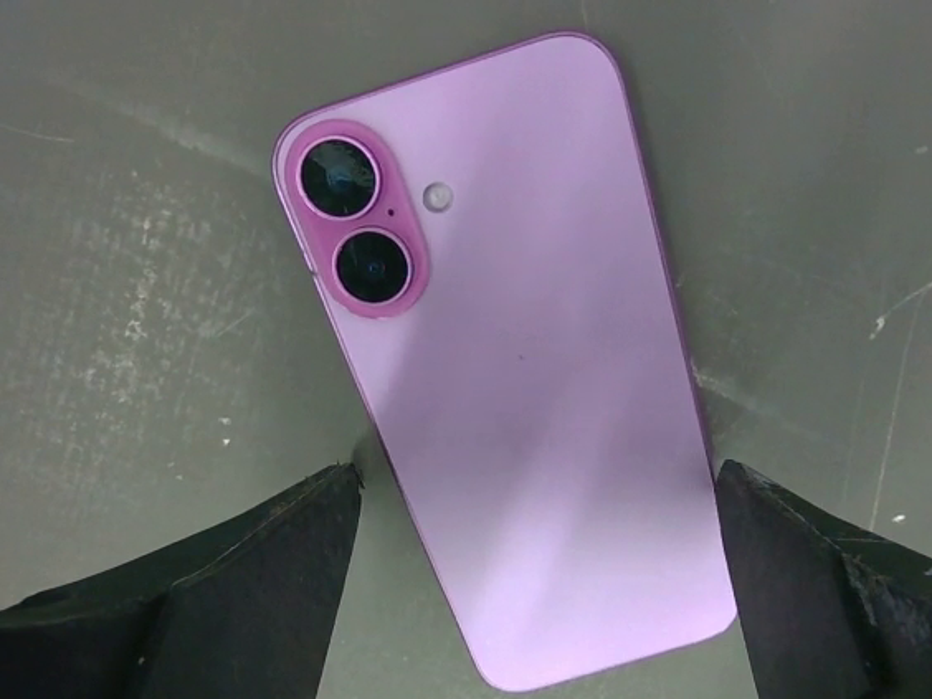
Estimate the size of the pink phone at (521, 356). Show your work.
Actual span ≈ 14.4 cm
Edges: (430, 75), (620, 663)
Span in pixels = √((620 - 430)² + (663 - 75)²) = 618 px
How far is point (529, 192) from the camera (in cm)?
12.8
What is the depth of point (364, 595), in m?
0.164
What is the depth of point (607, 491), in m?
0.151
